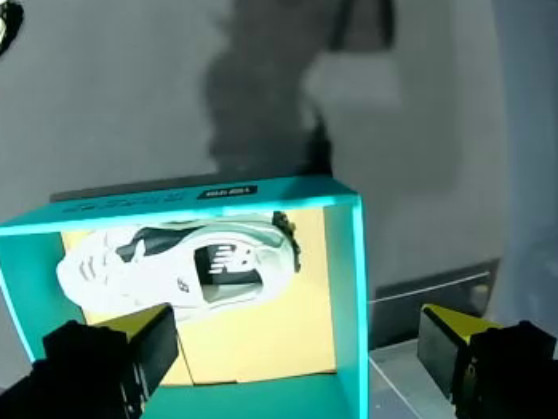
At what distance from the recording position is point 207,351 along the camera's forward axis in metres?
0.434

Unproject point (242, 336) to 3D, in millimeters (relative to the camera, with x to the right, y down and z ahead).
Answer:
(-52, 170, 431)

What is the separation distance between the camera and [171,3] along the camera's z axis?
340 millimetres

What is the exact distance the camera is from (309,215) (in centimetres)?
40.4

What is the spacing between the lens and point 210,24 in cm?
35.0

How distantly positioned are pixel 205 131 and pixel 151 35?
0.140 meters

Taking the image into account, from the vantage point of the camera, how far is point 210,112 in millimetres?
374

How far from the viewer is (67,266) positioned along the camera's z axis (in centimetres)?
33.8

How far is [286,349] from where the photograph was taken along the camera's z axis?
1.440 ft

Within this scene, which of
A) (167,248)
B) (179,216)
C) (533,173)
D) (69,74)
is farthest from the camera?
(533,173)

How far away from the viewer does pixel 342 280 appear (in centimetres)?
34.2

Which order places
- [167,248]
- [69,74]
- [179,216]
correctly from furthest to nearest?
1. [69,74]
2. [167,248]
3. [179,216]

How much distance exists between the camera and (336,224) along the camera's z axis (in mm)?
342

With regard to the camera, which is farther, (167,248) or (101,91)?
(101,91)

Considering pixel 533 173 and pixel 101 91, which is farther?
pixel 533 173

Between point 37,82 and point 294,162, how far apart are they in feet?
1.212

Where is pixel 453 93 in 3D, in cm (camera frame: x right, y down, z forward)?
(22.5, -15.0, 38.1)

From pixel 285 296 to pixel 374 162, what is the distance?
0.663ft

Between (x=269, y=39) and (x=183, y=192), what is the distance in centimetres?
19.9

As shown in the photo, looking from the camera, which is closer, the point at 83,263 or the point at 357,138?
the point at 83,263

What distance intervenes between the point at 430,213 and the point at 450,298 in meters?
0.145

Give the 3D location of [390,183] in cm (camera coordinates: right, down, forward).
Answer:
(13.8, -3.2, 40.3)

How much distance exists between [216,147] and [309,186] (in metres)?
0.128
